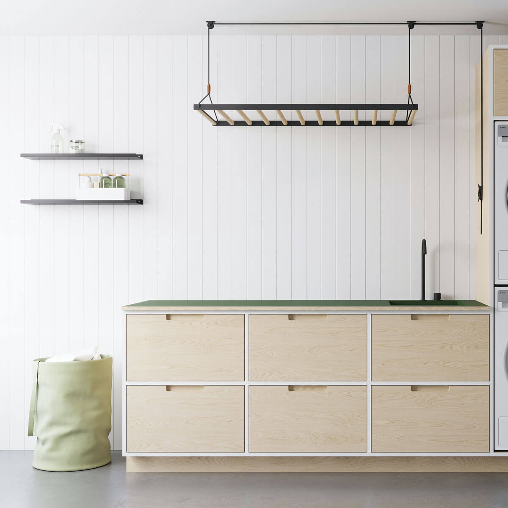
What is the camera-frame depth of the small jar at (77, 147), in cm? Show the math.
Edges: (68, 146), (84, 146)
True span across the view ≈ 10.0 cm
Span in the image = 84 - 68 = 16 px
Focal length ≈ 490 px
Distance from the camera = focal length × true span / span in the image = 490 × 10.0 / 16 = 306.2 cm
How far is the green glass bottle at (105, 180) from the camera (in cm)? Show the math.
Edges: (106, 171), (106, 188)
True span across the view ≈ 10.3 cm
Span in the image = 188 - 171 = 17 px
Distance from the camera = focal length × true span / span in the image = 490 × 10.3 / 17 = 296.9 cm
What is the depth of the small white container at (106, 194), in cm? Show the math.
Edges: (76, 194), (130, 194)
True span across the view ≈ 32.3 cm
Span in the image = 130 - 76 = 54 px
Distance from the camera = focal length × true span / span in the image = 490 × 32.3 / 54 = 293.1 cm
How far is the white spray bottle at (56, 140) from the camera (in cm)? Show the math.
Edges: (57, 123), (56, 153)
True span across the view ≈ 18.2 cm
Span in the image = √((57 - 56)² + (153 - 123)²) = 30 px
Distance from the camera = focal length × true span / span in the image = 490 × 18.2 / 30 = 297.3 cm
